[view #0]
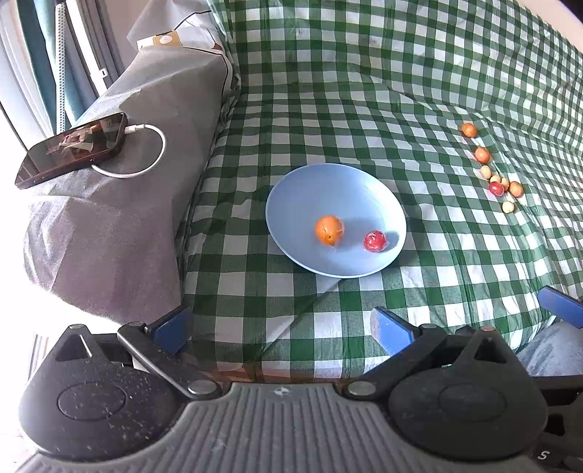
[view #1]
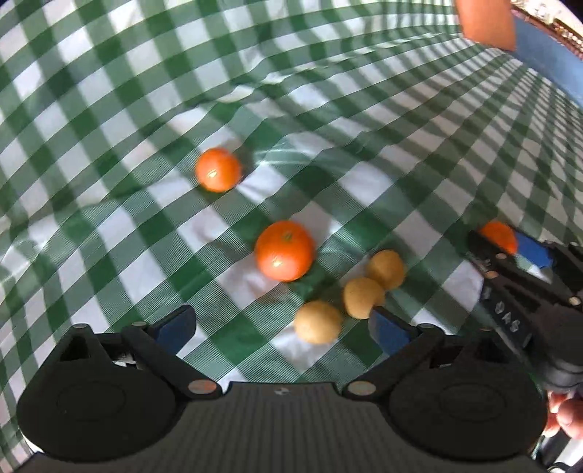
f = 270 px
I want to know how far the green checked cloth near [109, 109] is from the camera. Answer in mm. The camera is separated from the green checked cloth near [109, 109] by 218mm.
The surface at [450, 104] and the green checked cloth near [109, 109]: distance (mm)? The distance of the surface at [450, 104] from the green checked cloth near [109, 109] is about 413mm.
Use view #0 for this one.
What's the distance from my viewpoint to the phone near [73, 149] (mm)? The phone near [73, 149] sits 224mm from the camera.
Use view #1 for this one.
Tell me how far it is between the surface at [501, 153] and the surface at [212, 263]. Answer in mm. The actual distance between the surface at [501, 153] and the surface at [212, 263] is close to 332mm.
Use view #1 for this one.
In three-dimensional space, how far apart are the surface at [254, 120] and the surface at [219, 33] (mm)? In the real scene, the surface at [254, 120] and the surface at [219, 33] are separated by 143mm, point to point.
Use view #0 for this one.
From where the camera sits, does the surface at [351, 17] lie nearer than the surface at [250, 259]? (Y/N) N
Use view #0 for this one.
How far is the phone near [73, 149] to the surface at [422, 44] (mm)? The distance of the phone near [73, 149] from the surface at [422, 44] is about 757mm.
